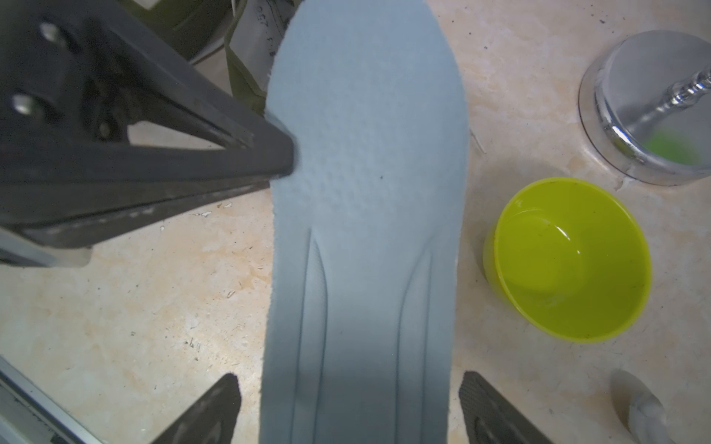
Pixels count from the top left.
Let me know whether the chrome stand @ (646, 108) is farther from the camera than 19 in.

nope

how far away is the yellow-green bowl @ (569, 261) from the camera in this shot
In inches, please.

8.6 in

i need the depth for the surface at (598, 184)
In inches, please.

9.6 in

